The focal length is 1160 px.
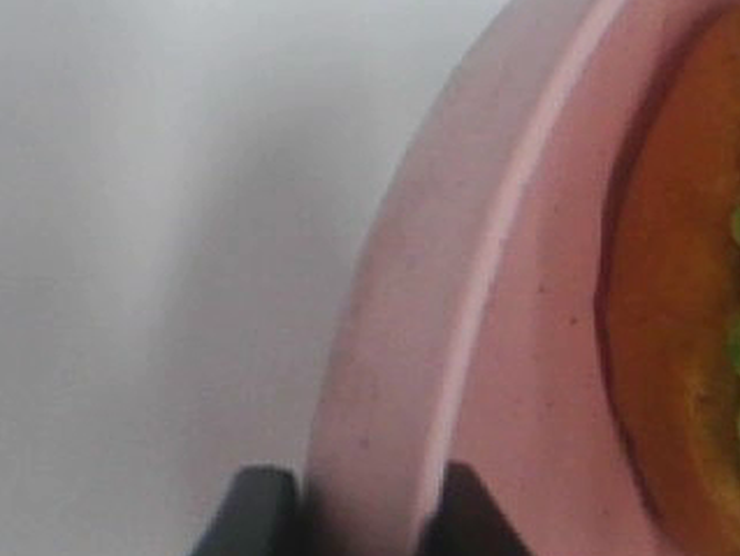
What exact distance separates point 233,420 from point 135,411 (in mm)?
24

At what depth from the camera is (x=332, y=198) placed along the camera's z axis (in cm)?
26.9

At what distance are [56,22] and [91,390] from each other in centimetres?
7.3

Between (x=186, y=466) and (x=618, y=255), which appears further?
(x=186, y=466)

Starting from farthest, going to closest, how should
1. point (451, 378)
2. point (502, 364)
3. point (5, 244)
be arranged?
point (5, 244) → point (502, 364) → point (451, 378)

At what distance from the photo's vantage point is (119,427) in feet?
0.750

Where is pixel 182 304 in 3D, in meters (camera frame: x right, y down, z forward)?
(-0.039, 0.006, 0.240)

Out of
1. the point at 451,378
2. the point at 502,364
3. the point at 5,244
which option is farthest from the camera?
the point at 5,244

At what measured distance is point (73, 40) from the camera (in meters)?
0.230

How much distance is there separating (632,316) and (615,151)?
0.92 inches

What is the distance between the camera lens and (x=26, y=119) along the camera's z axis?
0.725 feet

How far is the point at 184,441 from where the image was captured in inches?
9.38

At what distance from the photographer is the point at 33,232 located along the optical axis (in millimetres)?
220

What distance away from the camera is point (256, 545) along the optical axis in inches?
3.90

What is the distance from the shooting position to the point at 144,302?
9.23 inches

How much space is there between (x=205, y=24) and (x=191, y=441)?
9.0 cm

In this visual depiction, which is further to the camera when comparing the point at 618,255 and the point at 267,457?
the point at 267,457

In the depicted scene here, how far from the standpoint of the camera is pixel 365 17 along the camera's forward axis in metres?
0.278

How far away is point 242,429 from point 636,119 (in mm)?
118

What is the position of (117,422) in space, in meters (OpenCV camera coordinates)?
(-0.050, 0.029, 0.229)

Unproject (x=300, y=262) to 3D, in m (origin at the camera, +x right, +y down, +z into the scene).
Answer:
(-0.016, -0.003, 0.260)

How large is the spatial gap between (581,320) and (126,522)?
4.36 inches

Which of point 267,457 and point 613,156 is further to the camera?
point 267,457
